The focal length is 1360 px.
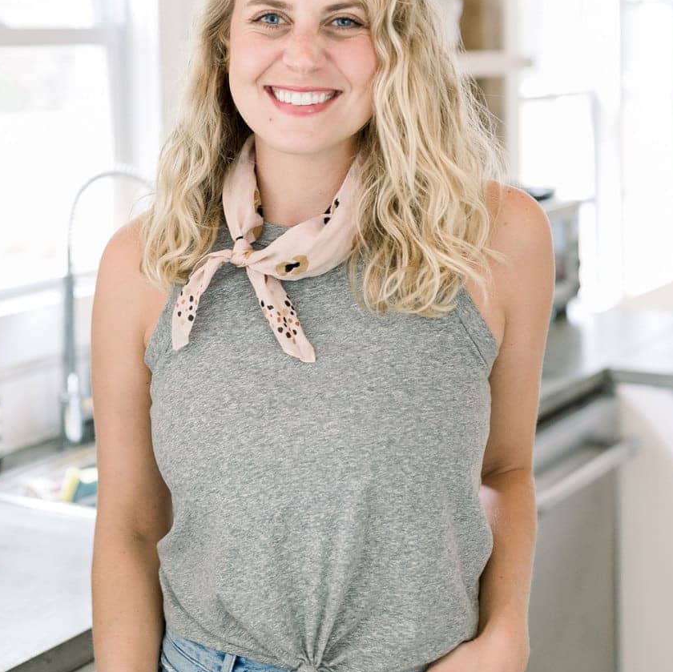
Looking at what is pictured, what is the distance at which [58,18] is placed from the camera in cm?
288

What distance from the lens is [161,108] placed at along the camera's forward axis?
301 cm

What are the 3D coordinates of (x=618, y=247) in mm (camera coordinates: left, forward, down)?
(-1161, 5619, -364)

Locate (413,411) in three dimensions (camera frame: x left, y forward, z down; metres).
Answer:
(-0.08, 1.41, 0.08)

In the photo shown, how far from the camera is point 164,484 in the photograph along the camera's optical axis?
1597 millimetres

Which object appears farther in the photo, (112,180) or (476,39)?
(476,39)

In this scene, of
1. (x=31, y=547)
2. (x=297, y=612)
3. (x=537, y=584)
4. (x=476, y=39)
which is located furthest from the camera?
(x=476, y=39)

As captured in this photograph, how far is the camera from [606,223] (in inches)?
220

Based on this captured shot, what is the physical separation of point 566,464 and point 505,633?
1.34m

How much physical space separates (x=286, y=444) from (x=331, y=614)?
0.59 ft

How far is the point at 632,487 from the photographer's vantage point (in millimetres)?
3039

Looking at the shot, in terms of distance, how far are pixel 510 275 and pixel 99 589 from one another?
1.89 feet

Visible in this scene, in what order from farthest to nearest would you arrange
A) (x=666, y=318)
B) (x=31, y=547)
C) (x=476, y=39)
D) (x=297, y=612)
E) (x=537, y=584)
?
(x=476, y=39)
(x=666, y=318)
(x=537, y=584)
(x=31, y=547)
(x=297, y=612)

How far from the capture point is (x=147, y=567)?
1.55 meters

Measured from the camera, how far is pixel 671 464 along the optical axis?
2.99 meters

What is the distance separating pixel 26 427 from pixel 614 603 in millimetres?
1368

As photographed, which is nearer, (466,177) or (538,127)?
(466,177)

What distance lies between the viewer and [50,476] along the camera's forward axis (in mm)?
2543

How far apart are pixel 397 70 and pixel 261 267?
255mm

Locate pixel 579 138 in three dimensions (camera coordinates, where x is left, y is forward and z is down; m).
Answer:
(-0.98, 5.48, -0.79)

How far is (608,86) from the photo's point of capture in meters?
5.57

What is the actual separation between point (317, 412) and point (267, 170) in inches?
12.0

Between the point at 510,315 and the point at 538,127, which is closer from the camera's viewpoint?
the point at 510,315
